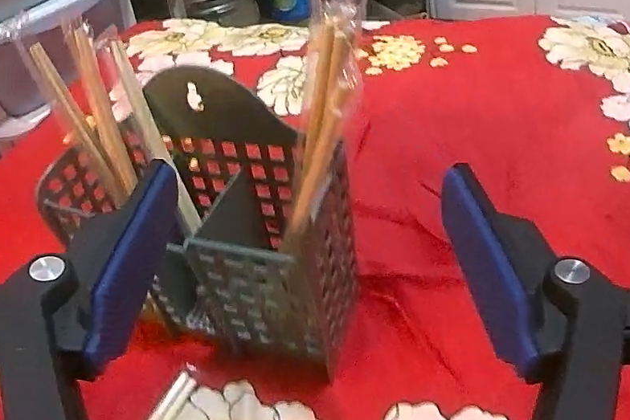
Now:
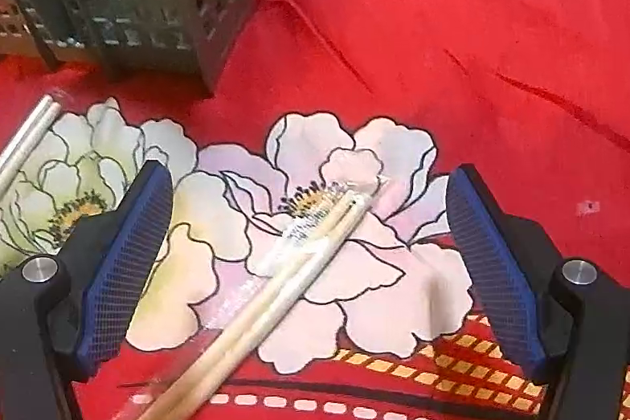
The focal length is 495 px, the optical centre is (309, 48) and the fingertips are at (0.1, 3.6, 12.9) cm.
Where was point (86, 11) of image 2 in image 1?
[225, 316]
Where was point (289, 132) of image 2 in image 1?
[401, 417]
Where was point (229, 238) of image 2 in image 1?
out of view
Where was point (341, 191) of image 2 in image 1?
out of view
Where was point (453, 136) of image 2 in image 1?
[524, 417]
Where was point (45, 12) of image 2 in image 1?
[176, 300]
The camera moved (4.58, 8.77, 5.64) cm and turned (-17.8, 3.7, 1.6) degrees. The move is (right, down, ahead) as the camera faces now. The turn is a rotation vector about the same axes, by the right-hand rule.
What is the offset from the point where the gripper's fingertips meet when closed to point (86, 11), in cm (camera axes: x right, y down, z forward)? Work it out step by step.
Match in image 1: (225, 316)
Lens distortion: too large to triangulate
Depth by eye ~ 22.0 cm
Right of the camera ~ -10.7 cm
Down from the camera ~ -1.8 cm
Offset = (right, down, depth) - fingertips = (-10.7, -1.8, 22.0) - (0.1, 3.6, 12.9) = (-10.8, -5.4, 9.1) cm
Between the fingers? no
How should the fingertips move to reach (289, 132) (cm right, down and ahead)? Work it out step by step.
Match in image 1: (401, 417)
Lens distortion: too large to triangulate
Depth by eye ~ 19.9 cm
Right of the camera = (x - centre x) * depth / focal length = (289 - 309) * 19.9 / 495 = -0.8 cm
Down from the camera = (y - centre y) * depth / focal length = (132 - 48) * 19.9 / 495 = 3.4 cm
Offset = (right, down, depth) - fingertips = (-0.8, 3.4, 19.9) - (0.1, 3.6, 12.9) = (-0.9, -0.2, 7.0) cm
Between the fingers? no
